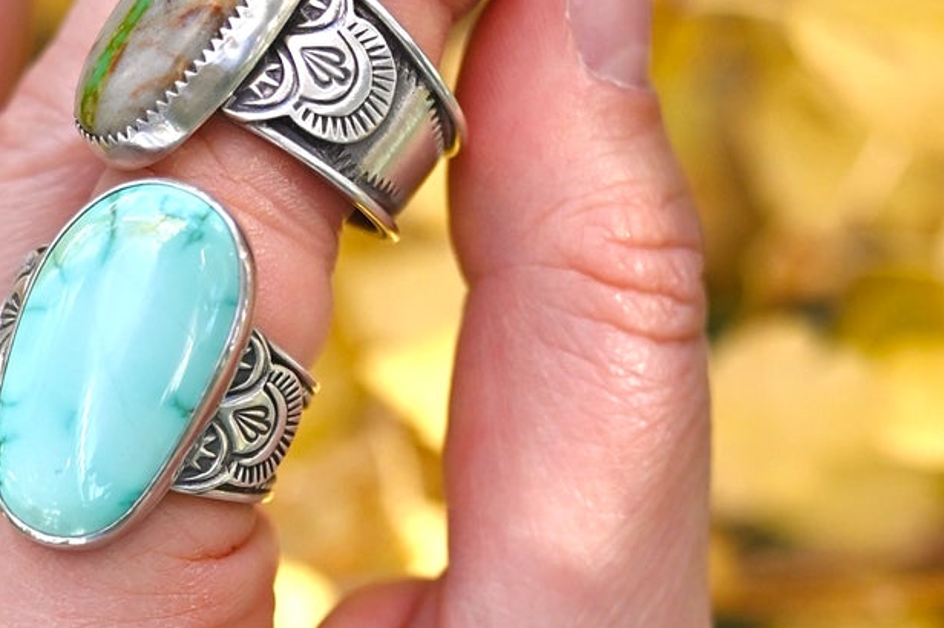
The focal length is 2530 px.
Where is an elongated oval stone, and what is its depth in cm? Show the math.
Location: (117, 359)
Opposite edges: (40, 538), (193, 190)
Span in pixels = sqrt((193 - 40)**2 + (538 - 190)**2) = 380 px
True span ~ 3.2 cm
Depth = focal length * true span / span in pixels = 2530 * 3.2 / 380 = 21.3 cm
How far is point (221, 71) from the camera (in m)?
0.213
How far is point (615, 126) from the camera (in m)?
0.226
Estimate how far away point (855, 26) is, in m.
0.313
